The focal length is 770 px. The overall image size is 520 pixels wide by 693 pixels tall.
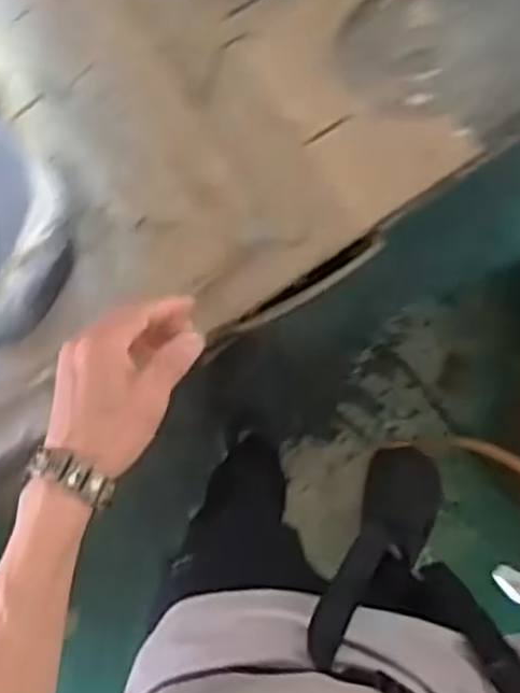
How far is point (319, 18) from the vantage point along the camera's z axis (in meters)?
0.680

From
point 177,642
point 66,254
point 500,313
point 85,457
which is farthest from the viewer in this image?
point 500,313

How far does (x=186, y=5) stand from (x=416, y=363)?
897mm

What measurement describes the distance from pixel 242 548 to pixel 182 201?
380mm

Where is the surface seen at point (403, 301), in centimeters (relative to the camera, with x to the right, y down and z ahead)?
(25.4, -8.6, 142.0)

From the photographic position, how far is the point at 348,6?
26.93 inches

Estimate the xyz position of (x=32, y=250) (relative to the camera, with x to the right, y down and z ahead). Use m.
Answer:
(-0.191, -0.081, 0.629)

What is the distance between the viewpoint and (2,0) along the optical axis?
27.36 inches

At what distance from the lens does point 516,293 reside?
135.4 centimetres

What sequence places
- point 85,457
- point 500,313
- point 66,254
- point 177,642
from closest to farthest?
point 85,457 < point 177,642 < point 66,254 < point 500,313

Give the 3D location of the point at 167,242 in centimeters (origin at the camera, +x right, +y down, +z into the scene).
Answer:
(-8.3, -9.3, 67.8)

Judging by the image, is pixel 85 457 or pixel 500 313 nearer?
pixel 85 457

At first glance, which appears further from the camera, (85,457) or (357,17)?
(357,17)

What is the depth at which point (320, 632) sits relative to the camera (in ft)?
1.743

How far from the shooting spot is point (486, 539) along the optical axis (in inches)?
57.30

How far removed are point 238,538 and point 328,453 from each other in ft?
2.071

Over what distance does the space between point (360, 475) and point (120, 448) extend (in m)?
1.024

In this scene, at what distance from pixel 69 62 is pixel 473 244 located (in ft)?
3.032

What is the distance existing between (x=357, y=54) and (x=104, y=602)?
1039 millimetres

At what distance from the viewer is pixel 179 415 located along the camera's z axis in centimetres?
141.3

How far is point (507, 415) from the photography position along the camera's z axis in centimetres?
136.1

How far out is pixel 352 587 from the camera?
56.9 centimetres

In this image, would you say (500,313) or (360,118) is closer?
(360,118)
